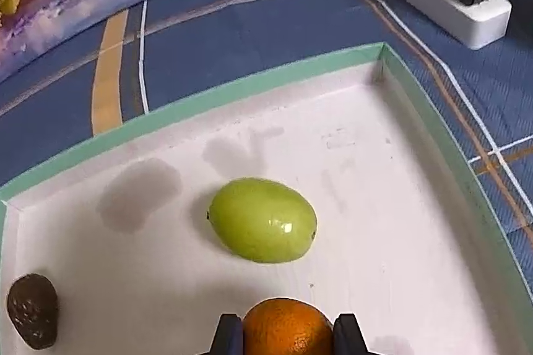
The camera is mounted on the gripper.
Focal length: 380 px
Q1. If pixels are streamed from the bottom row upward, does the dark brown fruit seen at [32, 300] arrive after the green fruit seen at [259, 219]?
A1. no

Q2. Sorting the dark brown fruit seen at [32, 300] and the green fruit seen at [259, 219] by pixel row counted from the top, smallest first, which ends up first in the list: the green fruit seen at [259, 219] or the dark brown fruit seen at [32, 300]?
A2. the green fruit

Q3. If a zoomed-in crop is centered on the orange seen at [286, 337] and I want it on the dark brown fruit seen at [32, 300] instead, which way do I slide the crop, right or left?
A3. left

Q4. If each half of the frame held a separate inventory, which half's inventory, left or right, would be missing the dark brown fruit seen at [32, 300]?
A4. right

